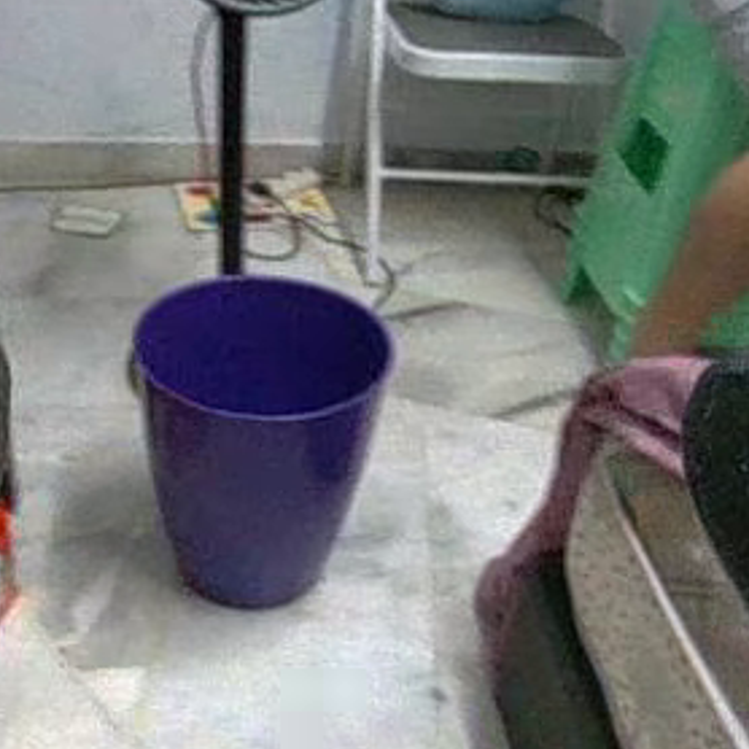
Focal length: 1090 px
object width the purple plastic bin (centimetres):
21.2
camera range to the purple plastic bin (centimetres):
99.6
the purple plastic bin span (centimetres):
33.5
